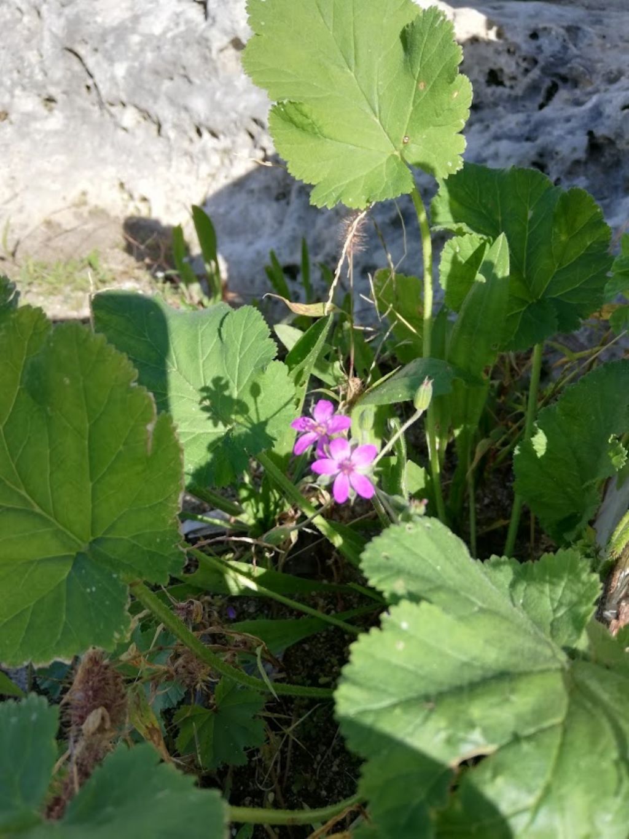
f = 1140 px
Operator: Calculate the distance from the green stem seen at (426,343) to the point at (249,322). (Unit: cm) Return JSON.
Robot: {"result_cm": 5.5}
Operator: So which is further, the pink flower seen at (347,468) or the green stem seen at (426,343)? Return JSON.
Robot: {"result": "green stem"}
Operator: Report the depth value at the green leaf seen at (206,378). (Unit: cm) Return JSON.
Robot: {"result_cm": 31.1}
